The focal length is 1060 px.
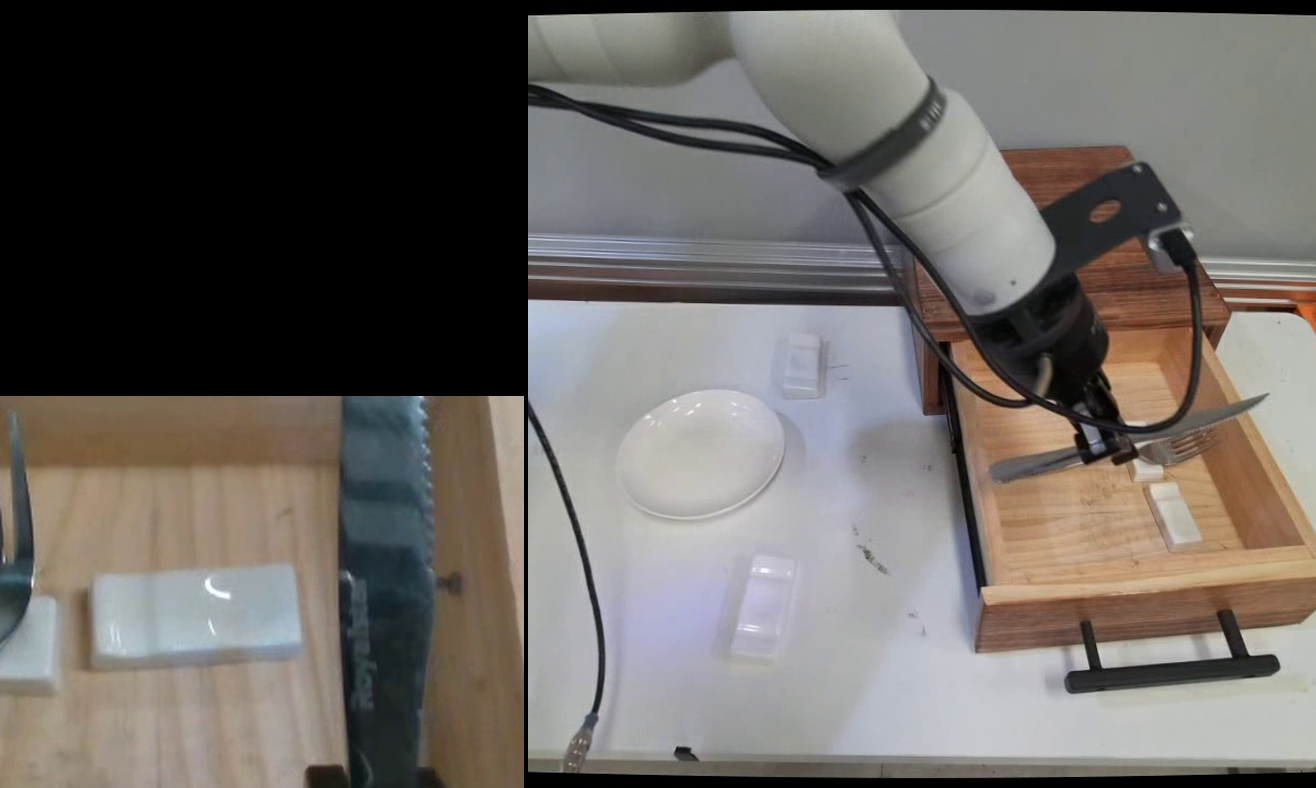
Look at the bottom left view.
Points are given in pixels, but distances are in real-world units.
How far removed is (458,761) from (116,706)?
0.395 feet

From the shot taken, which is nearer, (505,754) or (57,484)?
(505,754)

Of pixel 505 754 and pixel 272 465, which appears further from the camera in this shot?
pixel 272 465

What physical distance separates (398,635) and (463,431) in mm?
197

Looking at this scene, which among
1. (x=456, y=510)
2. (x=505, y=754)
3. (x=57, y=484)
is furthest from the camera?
(x=57, y=484)

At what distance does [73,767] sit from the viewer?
36.8 cm

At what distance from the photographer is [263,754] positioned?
37.8 centimetres

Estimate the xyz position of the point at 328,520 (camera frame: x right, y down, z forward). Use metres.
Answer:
(0.025, -0.027, 0.412)

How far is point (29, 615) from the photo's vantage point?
37.0cm

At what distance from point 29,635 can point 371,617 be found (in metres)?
0.22

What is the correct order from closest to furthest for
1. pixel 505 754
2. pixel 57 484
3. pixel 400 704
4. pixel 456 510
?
pixel 400 704
pixel 505 754
pixel 456 510
pixel 57 484

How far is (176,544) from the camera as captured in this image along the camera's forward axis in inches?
15.86

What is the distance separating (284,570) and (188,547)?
4.1cm

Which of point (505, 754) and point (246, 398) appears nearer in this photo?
point (505, 754)

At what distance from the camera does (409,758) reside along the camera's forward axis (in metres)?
0.17

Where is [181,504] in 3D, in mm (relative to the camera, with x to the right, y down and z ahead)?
(-31, -33, 409)

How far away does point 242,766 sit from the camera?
375mm

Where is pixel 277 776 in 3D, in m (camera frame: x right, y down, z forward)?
(0.006, 0.066, 0.375)

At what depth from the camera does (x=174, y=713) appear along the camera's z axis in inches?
14.93

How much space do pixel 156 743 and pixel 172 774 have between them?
0.01 m

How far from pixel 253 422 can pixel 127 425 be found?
46mm

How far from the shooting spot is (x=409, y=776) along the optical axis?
0.571 ft

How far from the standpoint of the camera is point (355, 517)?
17.1 cm
